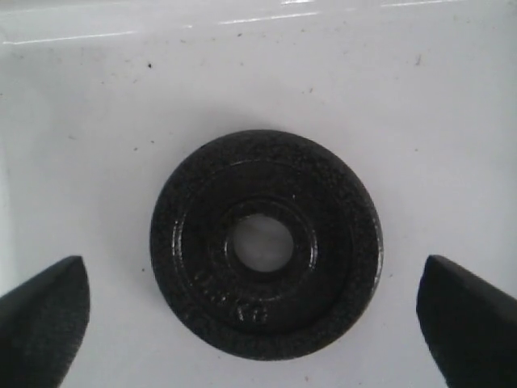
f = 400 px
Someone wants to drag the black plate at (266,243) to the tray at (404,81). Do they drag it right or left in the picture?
Right.
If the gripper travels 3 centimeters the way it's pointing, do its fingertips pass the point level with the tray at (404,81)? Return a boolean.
False
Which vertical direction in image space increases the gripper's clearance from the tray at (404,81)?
Down.
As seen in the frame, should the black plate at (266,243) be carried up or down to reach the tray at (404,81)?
Up.
